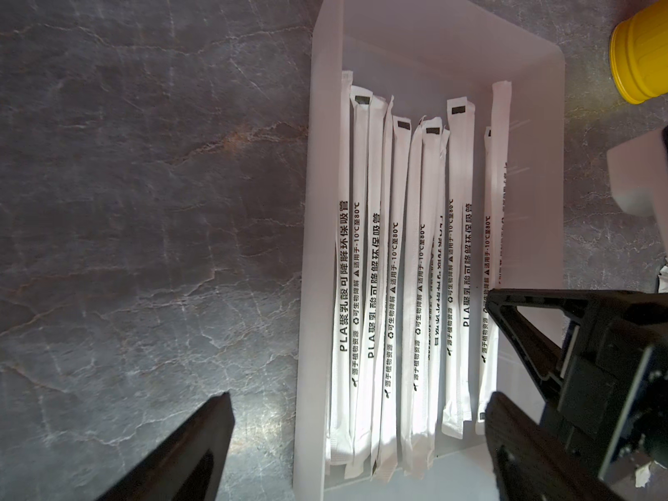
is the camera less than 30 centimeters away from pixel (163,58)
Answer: yep
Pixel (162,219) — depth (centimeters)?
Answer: 16.1
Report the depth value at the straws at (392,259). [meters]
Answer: 0.195
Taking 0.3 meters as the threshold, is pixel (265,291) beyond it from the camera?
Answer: nope
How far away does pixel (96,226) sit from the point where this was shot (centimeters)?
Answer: 15.2
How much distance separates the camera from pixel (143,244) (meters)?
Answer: 0.158
